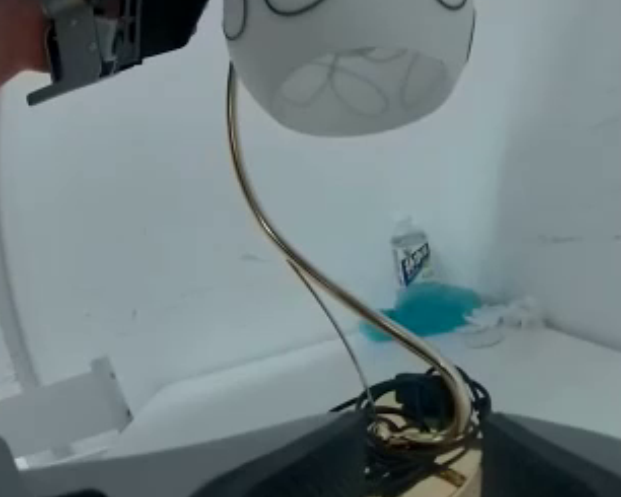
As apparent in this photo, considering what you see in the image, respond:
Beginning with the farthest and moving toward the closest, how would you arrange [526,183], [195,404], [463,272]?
[463,272] > [195,404] > [526,183]

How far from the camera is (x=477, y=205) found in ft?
1.504

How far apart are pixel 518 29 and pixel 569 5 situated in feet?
0.279

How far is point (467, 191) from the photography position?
0.479 m

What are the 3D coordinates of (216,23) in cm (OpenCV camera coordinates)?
(-20.9, -43.3, 55.3)

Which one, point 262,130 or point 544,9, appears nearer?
point 544,9

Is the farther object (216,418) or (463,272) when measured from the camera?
(463,272)

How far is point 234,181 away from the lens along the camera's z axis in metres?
0.552

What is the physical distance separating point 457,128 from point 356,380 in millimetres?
438

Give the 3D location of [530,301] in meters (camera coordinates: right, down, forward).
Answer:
(0.309, 0.075, 0.354)

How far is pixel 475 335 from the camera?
372 millimetres

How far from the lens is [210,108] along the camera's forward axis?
1.811 ft

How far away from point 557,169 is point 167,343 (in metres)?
0.663

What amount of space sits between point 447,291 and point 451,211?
0.545 ft

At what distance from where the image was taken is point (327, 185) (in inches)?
21.68

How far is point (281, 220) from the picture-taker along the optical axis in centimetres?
55.1

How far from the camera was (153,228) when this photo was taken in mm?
551
